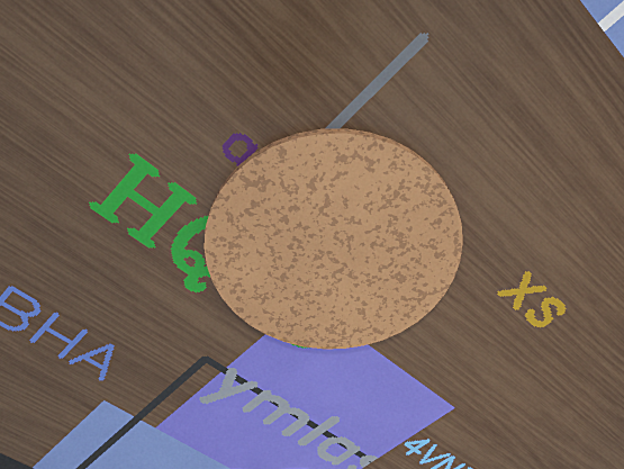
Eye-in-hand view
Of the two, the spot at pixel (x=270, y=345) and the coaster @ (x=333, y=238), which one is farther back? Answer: spot at pixel (x=270, y=345)
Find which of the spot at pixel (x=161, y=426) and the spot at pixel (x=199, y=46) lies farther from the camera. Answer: spot at pixel (x=161, y=426)
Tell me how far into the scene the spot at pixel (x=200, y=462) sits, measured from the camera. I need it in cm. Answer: 27.9
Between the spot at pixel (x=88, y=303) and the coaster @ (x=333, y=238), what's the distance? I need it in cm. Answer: 10.0
